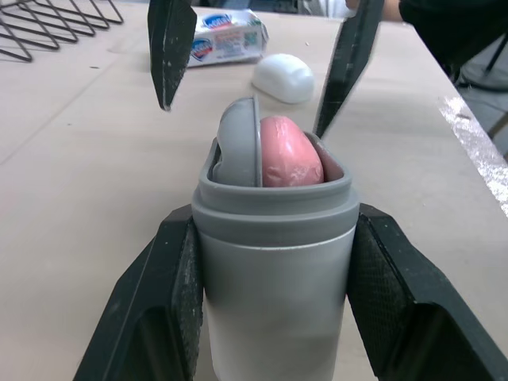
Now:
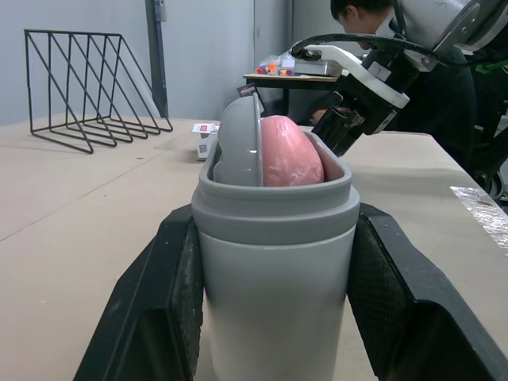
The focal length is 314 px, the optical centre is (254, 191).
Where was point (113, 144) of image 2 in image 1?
[55, 45]
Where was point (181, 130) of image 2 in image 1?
[133, 22]
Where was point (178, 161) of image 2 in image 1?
[139, 70]
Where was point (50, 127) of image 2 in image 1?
out of view
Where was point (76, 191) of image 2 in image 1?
[30, 120]
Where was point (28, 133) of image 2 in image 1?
out of view
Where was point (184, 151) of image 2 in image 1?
[143, 54]
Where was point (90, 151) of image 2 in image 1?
[29, 58]
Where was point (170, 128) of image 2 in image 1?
[119, 20]
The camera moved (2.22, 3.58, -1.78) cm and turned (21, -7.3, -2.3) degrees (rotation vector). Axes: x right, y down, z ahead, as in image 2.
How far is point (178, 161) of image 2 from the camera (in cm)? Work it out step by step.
Same point in image 1: (139, 70)
Lens distortion: small
With the camera's turn undone = (139, 70) rotated by (-21, 7.3, 2.3) degrees = (191, 189)
Disparity in y = 189 − 161 = 28 px
Pixels from centre = 189 − 191 = -2 px
Depth = (focal length × move down − pixels from centre × move ahead) ÷ disparity = (314 × 3.58 − (-2) × (-1.78)) ÷ 28 = (1124.12 − 3.56) ÷ 28 = 1120.56 ÷ 28 = 40.0 cm
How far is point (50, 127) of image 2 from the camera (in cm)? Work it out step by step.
Same point in image 1: out of view, so can't triangulate
Depth ≈ 54.6 cm
